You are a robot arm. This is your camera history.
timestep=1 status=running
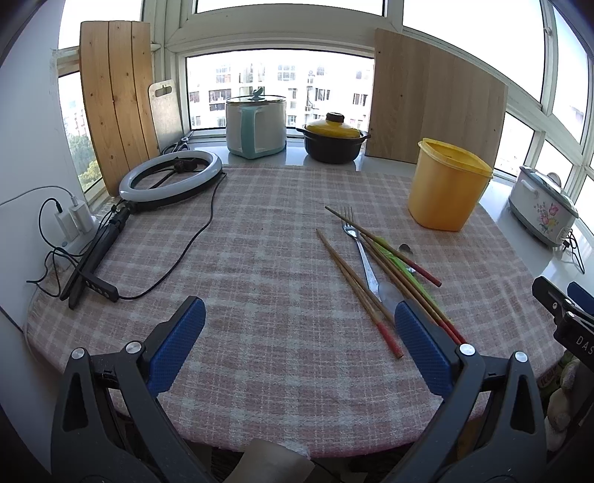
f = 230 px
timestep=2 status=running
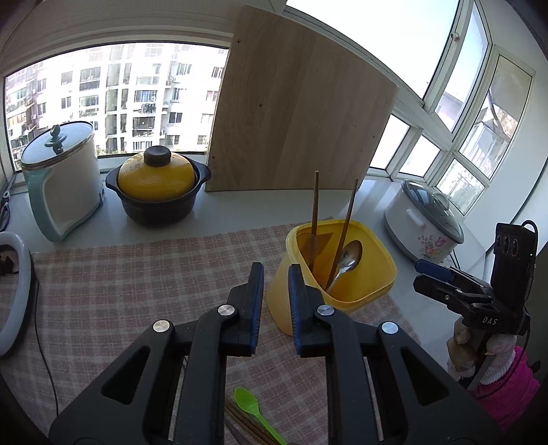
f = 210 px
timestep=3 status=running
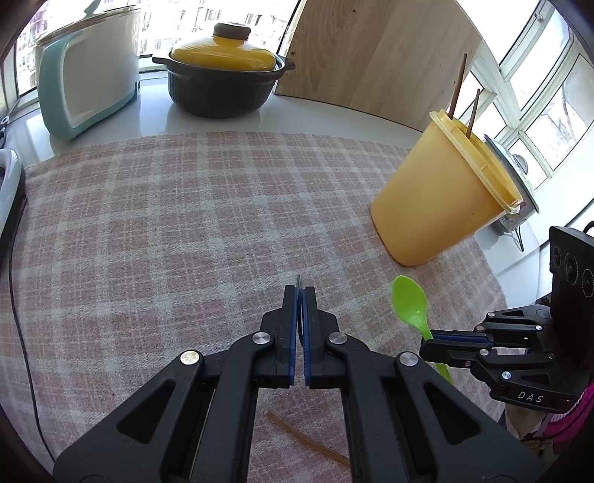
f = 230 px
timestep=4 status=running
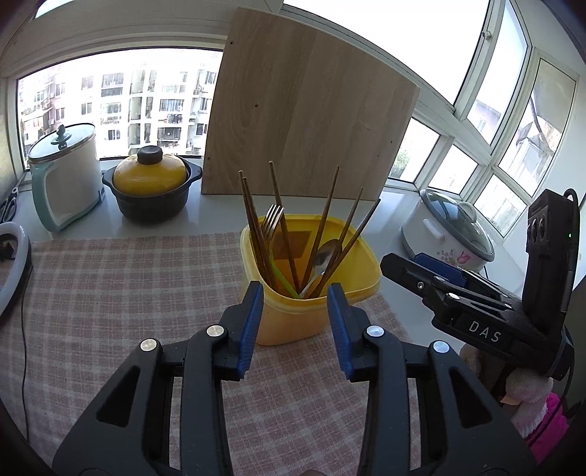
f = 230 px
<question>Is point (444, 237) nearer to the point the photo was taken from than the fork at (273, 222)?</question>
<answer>Nope.</answer>
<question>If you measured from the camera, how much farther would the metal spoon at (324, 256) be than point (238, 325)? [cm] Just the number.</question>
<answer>20.9</answer>
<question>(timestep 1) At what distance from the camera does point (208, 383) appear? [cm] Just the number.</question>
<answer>17.3</answer>
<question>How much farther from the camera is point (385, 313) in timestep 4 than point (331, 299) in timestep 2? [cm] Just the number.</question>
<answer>18.9</answer>
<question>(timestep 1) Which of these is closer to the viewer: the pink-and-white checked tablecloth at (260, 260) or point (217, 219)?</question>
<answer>pink-and-white checked tablecloth at (260, 260)</answer>
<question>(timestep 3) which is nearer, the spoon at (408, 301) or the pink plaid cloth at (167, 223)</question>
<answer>spoon</answer>
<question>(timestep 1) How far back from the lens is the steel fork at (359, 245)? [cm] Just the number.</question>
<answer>32.7</answer>
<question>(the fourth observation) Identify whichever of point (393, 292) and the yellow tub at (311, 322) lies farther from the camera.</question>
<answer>point (393, 292)</answer>
